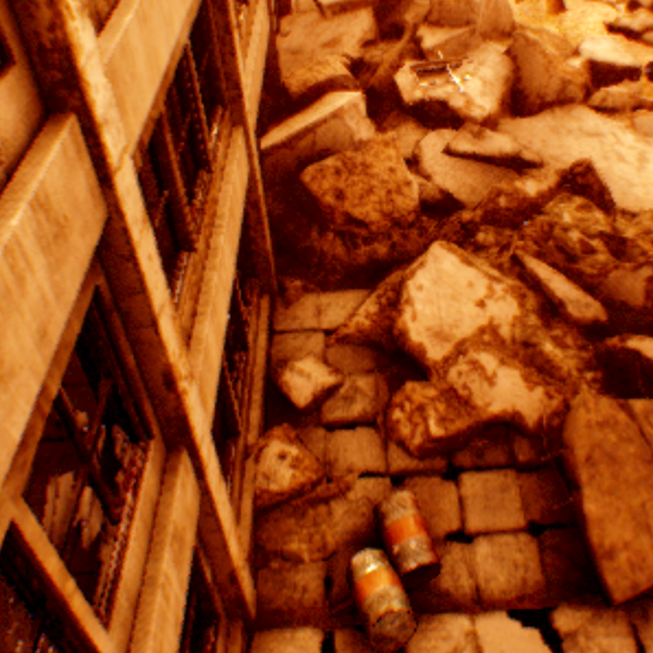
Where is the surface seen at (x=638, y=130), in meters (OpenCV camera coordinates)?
(6.96, -4.38, 14.51)

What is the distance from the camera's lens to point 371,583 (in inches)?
316

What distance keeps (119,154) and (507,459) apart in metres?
7.11

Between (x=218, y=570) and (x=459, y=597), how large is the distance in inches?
114

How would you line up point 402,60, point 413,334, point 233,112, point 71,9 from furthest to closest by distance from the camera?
point 402,60 > point 413,334 > point 233,112 > point 71,9

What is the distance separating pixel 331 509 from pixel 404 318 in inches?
109

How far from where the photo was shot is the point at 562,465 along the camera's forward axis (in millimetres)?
8503

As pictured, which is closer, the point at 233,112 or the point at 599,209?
the point at 233,112

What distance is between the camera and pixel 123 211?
4.24 m

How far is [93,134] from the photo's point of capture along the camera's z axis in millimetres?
3847

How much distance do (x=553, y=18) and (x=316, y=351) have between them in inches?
575

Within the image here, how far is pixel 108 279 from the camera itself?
4569 millimetres

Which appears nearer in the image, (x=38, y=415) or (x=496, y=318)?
(x=38, y=415)

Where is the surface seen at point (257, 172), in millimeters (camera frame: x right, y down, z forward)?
(-969, -2283, 10051)

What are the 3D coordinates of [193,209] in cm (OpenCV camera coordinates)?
(-134, -126, 731)

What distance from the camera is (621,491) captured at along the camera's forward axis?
8.10 m

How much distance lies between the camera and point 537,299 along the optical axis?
10431mm

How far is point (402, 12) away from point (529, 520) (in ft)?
40.5

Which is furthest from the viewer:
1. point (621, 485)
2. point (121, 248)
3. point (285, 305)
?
point (285, 305)

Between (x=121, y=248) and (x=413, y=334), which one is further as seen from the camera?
(x=413, y=334)

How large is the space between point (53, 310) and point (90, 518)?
2654 millimetres

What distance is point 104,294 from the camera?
449cm

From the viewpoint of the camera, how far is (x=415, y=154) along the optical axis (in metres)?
12.4
